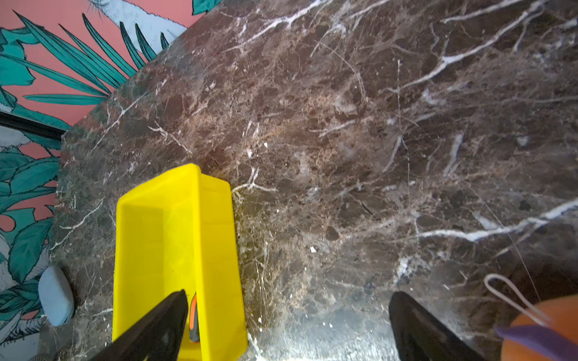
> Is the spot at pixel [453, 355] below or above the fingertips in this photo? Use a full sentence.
In the photo, the spot at pixel [453, 355] is below the fingertips.
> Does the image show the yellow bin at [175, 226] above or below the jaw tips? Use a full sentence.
The yellow bin at [175, 226] appears above the jaw tips in the image.
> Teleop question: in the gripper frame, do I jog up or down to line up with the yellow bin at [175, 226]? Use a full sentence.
For pointing at the yellow bin at [175, 226], the required vertical shift in the tool frame is down.
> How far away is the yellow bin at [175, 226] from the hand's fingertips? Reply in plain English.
Straight-line range from the fingertips to the yellow bin at [175, 226]: 32.7 centimeters.
